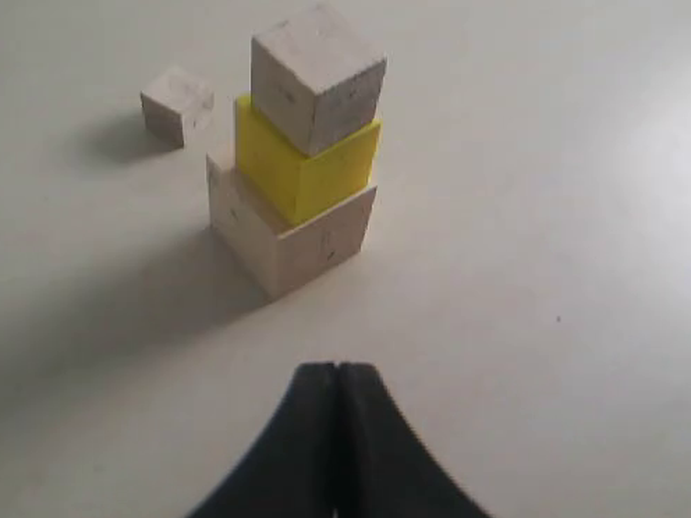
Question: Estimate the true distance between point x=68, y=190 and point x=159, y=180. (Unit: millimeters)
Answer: 64 mm

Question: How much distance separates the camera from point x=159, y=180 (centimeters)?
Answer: 51.4 cm

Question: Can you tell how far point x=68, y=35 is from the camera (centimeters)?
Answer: 59.1 cm

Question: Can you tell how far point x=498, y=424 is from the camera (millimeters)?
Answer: 438 mm

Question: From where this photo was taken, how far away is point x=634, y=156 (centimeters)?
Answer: 58.8 cm

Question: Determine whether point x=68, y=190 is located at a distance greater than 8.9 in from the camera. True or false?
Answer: true

